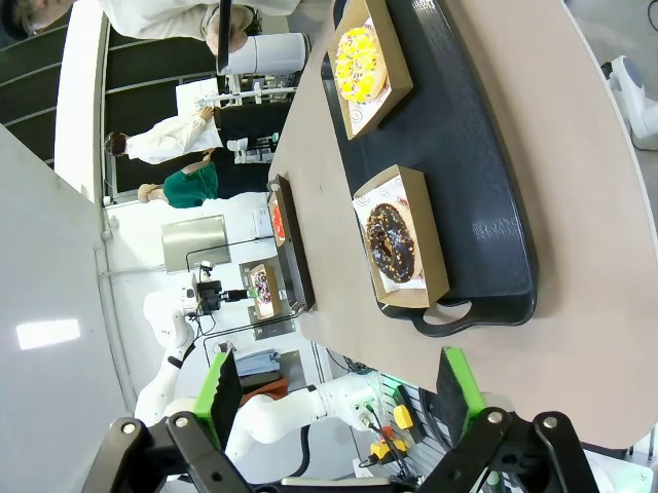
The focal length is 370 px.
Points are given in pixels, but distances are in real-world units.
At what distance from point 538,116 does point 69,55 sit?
493.5 cm

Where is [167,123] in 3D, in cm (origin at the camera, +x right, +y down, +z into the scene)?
(-105.6, -85.5, 215.8)

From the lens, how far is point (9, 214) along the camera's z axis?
1.818m

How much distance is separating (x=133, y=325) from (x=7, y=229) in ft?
7.567

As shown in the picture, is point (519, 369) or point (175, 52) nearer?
point (519, 369)

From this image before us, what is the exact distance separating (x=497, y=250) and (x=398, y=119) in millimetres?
193

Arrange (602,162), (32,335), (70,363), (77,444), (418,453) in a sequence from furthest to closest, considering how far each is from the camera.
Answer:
1. (70,363)
2. (77,444)
3. (32,335)
4. (418,453)
5. (602,162)

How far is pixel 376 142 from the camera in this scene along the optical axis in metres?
0.459

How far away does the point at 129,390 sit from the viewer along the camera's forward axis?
3.615m

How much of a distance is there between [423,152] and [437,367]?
0.255 m

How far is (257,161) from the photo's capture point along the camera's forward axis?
10.240 ft

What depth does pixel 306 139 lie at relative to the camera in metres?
0.770

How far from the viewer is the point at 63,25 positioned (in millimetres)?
3131

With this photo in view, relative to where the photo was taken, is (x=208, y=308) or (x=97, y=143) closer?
(x=208, y=308)

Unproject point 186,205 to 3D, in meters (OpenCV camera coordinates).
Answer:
(-1.175, -0.407, 2.888)

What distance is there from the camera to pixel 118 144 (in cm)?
217.2

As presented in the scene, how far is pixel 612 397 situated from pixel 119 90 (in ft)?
16.016

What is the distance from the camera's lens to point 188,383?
4047mm

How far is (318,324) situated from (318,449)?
4.053 metres

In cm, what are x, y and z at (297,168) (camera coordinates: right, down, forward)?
(-7.8, -20.9, 87.9)

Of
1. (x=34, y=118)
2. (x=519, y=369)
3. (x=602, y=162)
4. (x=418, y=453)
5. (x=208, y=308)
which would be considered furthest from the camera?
(x=34, y=118)

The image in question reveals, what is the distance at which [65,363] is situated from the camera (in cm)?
236.8

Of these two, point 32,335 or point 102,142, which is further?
point 102,142
